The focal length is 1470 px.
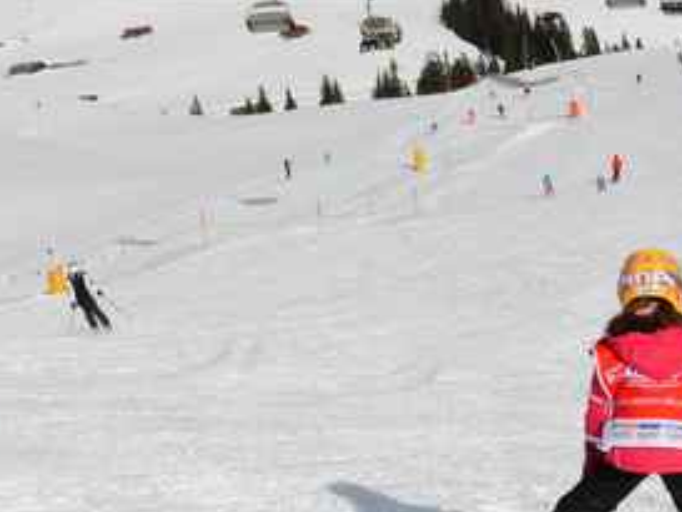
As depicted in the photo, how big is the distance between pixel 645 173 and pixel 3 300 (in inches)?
947

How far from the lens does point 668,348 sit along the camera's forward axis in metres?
5.88

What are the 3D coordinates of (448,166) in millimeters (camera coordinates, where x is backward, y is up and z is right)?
(-56131, 3457, 4152)

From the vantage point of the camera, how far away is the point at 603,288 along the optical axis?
92.1 ft

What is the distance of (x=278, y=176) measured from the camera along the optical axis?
6172cm

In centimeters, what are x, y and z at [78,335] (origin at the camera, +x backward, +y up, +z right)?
(-2478, -131, -430)

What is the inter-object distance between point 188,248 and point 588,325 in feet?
69.3

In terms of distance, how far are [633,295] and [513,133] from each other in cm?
5610

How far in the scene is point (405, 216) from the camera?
44554 millimetres

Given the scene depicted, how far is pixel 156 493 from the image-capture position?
8770mm

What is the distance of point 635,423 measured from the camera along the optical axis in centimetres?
591

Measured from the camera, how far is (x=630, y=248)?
3269cm

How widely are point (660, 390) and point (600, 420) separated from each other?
30 centimetres

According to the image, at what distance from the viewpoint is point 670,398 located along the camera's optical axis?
5.88m

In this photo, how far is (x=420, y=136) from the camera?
216 feet

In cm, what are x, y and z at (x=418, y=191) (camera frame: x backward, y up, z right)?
(-5108, 227, 273)
